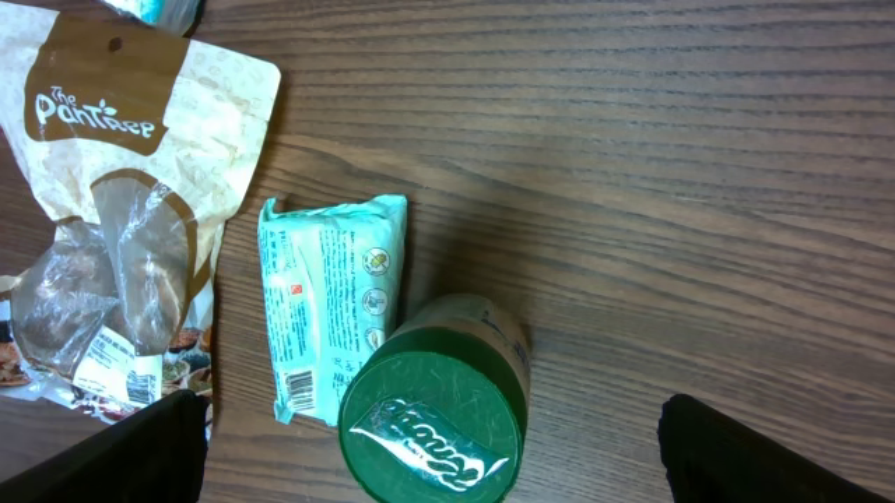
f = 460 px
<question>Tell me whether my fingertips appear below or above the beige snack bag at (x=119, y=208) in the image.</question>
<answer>Below</answer>
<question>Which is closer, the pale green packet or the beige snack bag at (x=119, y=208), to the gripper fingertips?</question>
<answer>pale green packet</answer>
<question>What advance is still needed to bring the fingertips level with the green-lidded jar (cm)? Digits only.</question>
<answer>4.1</answer>
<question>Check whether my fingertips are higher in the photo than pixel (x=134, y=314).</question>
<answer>No</answer>
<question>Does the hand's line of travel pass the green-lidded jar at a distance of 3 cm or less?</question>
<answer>No</answer>
